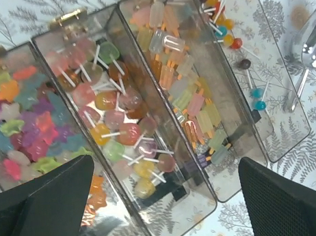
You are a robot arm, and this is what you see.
the candy at (117,114), width
A rough figure will do. 2 centimetres
